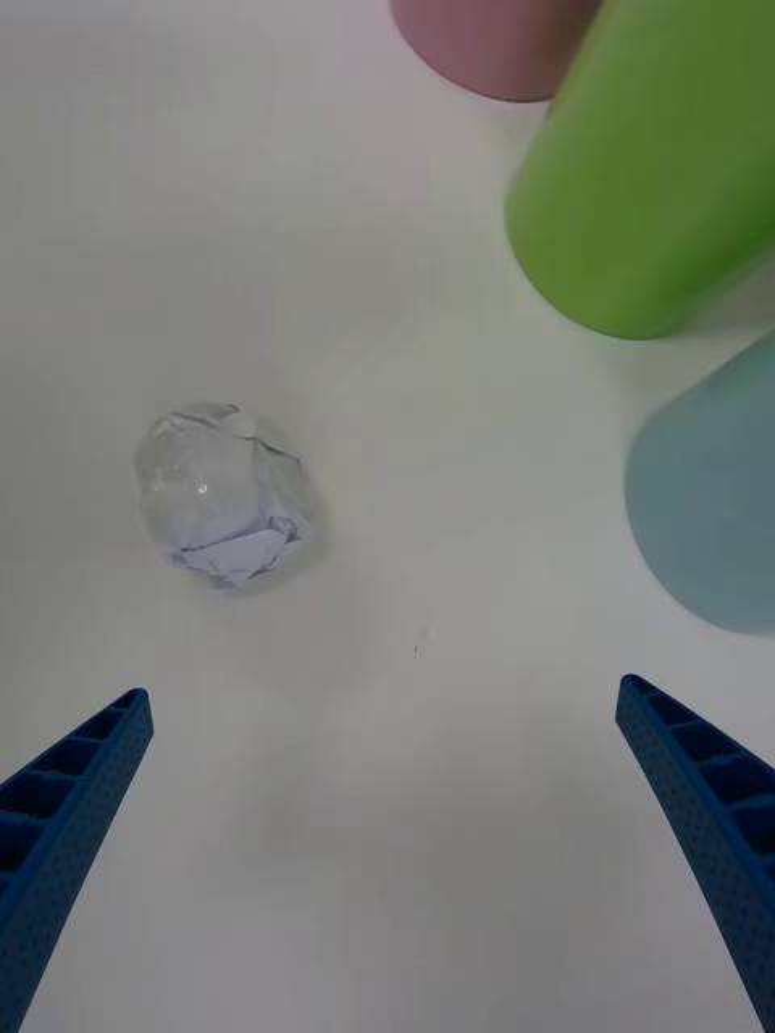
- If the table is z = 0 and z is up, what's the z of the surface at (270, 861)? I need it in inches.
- around 0.0 inches
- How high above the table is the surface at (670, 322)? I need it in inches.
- around 0.7 inches
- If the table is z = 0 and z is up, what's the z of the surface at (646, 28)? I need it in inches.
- around 5.4 inches
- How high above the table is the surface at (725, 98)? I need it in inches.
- around 5.7 inches
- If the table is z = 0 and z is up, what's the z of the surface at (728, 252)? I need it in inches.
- around 3.2 inches
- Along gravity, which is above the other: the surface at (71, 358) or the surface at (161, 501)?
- the surface at (161, 501)
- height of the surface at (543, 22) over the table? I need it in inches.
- around 1.9 inches
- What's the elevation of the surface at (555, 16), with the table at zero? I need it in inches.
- around 2.1 inches
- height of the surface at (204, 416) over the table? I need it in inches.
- around 2.6 inches
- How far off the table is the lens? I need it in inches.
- around 12.2 inches
